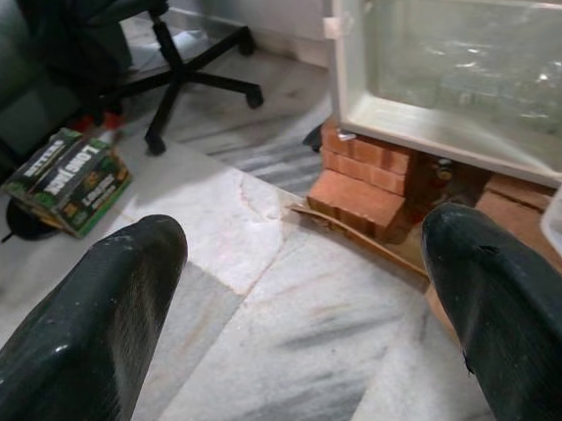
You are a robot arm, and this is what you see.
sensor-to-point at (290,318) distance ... 0.858 m
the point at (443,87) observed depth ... 0.748 m
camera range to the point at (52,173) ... 1.024 m
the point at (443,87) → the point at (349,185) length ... 0.302 m
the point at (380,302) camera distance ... 0.842 m
